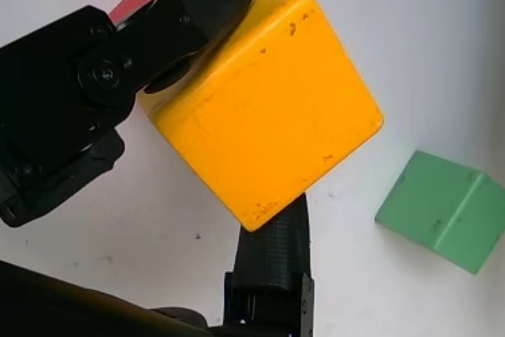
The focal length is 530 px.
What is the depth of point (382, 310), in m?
0.356
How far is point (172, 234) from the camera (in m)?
0.269
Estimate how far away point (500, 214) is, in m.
0.290
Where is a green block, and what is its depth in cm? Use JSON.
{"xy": [443, 204], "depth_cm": 28.4}
